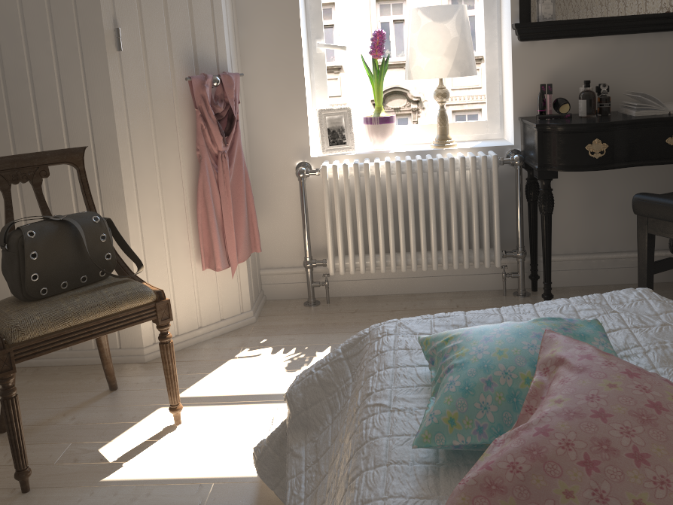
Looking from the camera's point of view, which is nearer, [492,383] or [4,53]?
[492,383]

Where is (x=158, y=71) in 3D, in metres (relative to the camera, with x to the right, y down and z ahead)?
(-0.70, -0.71, 2.55)

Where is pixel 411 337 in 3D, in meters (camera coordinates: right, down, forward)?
(0.17, 0.19, 1.52)

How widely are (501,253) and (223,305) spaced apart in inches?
50.3

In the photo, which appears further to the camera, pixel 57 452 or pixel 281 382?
pixel 281 382

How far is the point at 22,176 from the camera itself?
2240 millimetres

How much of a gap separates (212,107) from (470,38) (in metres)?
1.21

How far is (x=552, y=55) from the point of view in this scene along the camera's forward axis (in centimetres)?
291

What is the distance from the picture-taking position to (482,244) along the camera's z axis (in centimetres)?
309

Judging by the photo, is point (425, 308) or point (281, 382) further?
point (425, 308)

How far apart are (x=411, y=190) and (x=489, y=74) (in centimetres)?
76

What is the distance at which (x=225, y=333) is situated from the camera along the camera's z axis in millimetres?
2951

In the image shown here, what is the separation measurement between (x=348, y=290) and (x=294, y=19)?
1311 millimetres

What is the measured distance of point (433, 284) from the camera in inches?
127

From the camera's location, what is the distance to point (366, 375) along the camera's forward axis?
1420 mm

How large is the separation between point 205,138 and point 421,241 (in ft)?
3.50

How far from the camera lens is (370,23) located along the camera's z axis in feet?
10.4

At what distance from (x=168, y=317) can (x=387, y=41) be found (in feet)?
5.87

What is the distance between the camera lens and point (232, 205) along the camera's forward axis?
110 inches

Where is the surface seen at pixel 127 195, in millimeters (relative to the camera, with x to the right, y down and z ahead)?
(-805, -221, 2560)

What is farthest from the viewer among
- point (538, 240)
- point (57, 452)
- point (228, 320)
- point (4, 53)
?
point (538, 240)

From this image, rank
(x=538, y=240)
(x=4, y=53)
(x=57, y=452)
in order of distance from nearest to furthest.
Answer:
(x=57, y=452), (x=4, y=53), (x=538, y=240)

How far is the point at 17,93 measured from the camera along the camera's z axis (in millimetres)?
2469
